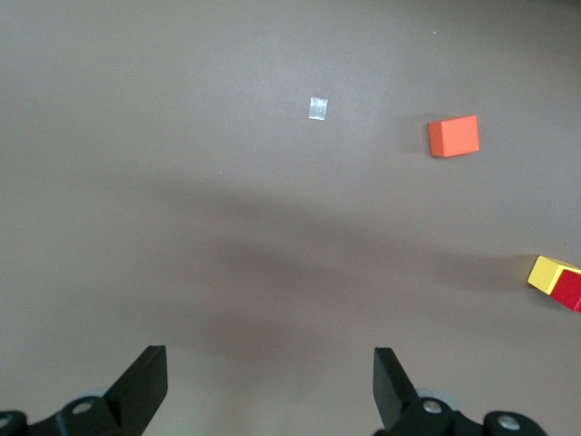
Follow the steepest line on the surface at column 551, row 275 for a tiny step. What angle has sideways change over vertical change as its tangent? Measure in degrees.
4
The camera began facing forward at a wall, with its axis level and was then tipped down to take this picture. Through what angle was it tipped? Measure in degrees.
78
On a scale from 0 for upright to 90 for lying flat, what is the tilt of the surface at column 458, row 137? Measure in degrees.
89
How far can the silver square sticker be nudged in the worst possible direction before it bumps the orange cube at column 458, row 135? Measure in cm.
14.7
